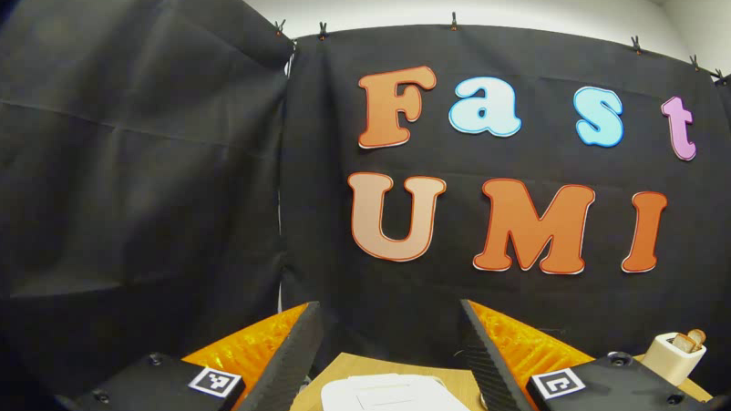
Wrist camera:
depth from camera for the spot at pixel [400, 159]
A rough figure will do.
81 centimeters
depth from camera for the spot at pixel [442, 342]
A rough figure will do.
74 centimeters
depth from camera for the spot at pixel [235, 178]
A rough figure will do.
83 centimeters
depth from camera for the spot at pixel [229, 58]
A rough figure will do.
71 centimeters
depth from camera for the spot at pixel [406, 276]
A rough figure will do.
79 centimeters
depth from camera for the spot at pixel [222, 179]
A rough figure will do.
79 centimeters
